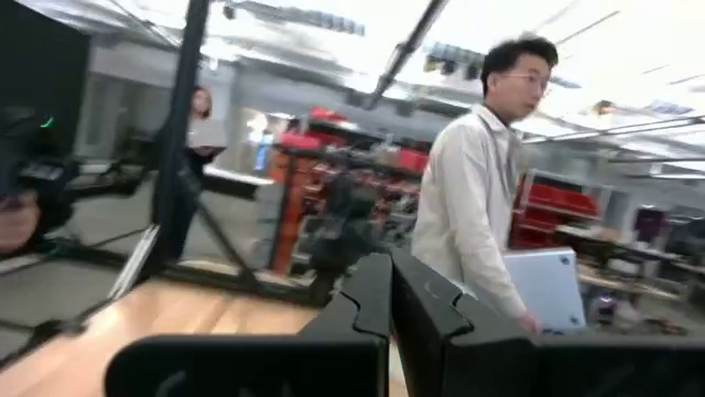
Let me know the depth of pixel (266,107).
approximately 457.7 cm
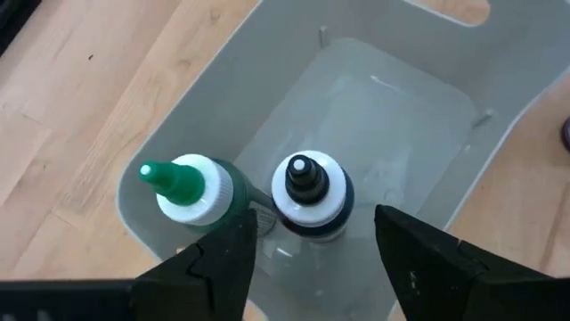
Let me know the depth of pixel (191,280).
approximately 5.6 cm
